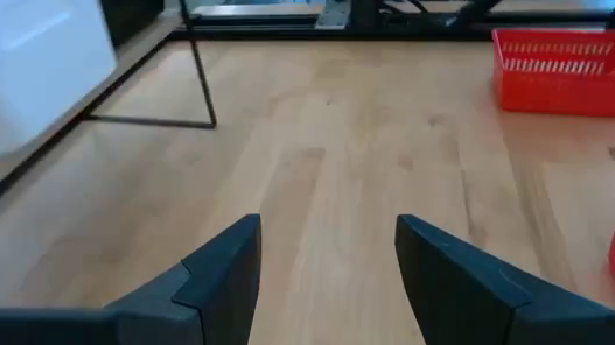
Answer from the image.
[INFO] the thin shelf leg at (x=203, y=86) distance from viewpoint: 0.440 meters
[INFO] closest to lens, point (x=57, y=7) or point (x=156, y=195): point (x=57, y=7)
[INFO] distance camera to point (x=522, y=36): 0.501 meters
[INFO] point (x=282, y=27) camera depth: 0.669 meters
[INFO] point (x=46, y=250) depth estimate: 0.349 meters
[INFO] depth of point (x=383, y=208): 0.361 meters
